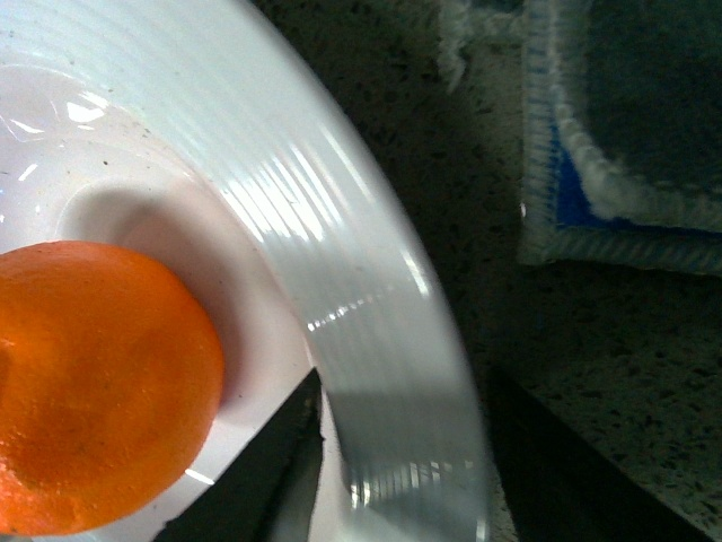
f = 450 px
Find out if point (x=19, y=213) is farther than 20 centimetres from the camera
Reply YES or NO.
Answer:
NO
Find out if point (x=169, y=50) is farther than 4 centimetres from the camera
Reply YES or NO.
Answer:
YES
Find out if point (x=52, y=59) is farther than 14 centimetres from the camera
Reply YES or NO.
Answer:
NO
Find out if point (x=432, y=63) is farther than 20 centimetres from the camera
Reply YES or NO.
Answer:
NO
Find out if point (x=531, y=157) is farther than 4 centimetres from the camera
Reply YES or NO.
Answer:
YES
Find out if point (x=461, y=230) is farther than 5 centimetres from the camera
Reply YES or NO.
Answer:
YES
